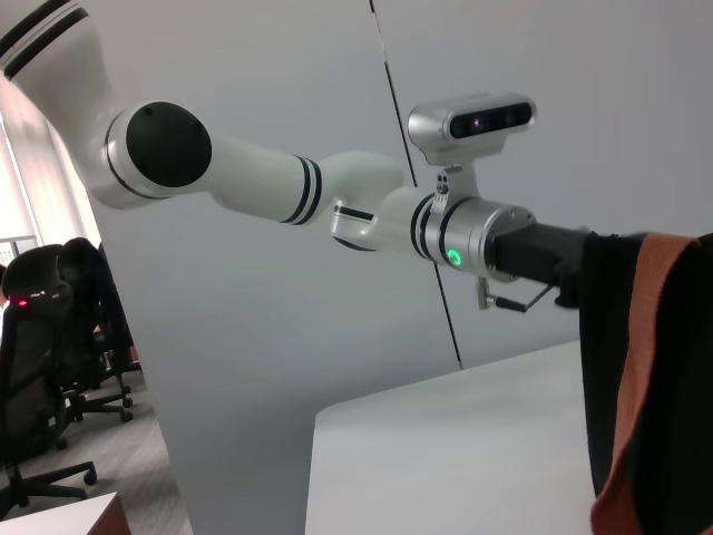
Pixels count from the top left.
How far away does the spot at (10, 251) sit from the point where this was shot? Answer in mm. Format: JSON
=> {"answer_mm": 4673}
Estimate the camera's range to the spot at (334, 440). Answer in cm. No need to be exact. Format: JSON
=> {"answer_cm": 74}
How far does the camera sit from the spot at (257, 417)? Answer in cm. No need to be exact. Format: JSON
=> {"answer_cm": 88}
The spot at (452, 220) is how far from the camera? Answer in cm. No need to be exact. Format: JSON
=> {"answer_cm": 50}
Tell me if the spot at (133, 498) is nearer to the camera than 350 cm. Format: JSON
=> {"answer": true}
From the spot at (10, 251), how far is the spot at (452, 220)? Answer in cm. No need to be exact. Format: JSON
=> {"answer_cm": 486}
